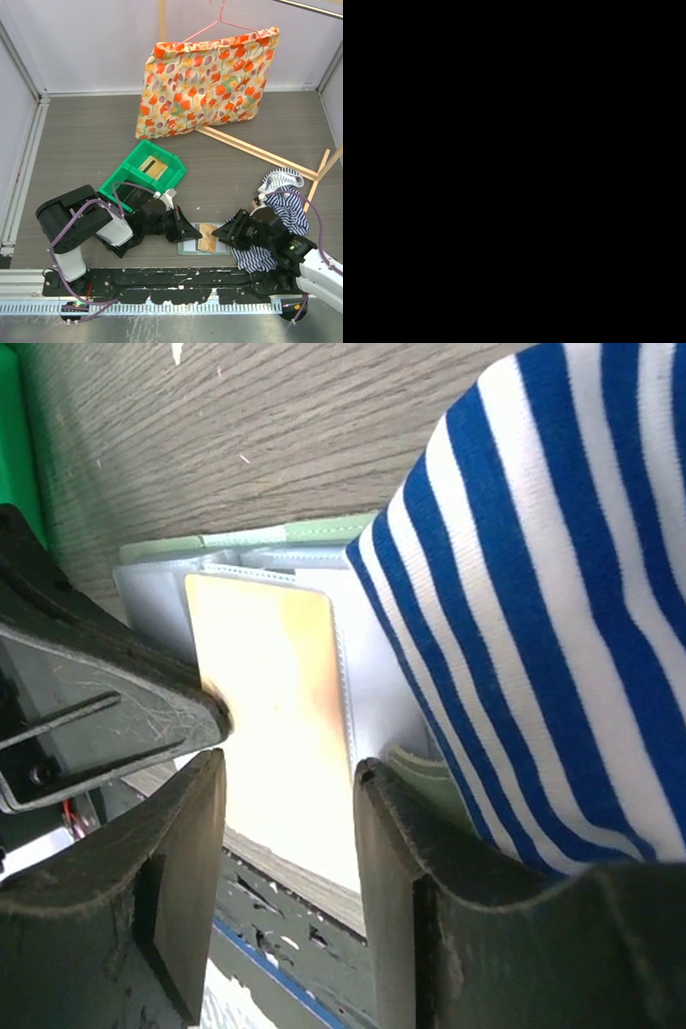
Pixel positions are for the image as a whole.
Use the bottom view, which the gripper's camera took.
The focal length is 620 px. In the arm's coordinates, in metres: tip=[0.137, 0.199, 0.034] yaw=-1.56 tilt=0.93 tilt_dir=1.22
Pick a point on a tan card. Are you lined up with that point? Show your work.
Tan card: pixel (266, 678)
Where the gripper would land if lowered vertically: (334, 743)
Gap right in the picture: about -0.026 m
Gap up in the picture: about 0.007 m
Picture right, in the arm's axes = (cos(yaw), sin(yaw)) = (cos(-1.56), sin(-1.56)) = (0.011, -1.000)
Picture up, in the arm's axes = (-sin(yaw), cos(yaw)) = (1.000, 0.011)
Move = gap right * picture right + gap up * picture up = -0.026 * (0.011, -1.000) + 0.007 * (1.000, 0.011) = (0.007, 0.026) m
New position = tip + move = (0.137, 0.199) + (0.007, 0.026) = (0.144, 0.225) m
Distance to move = sqrt(0.007^2 + 0.026^2) = 0.027 m
Lined up (within 0.02 m)? 0.027 >= 0.02, so no
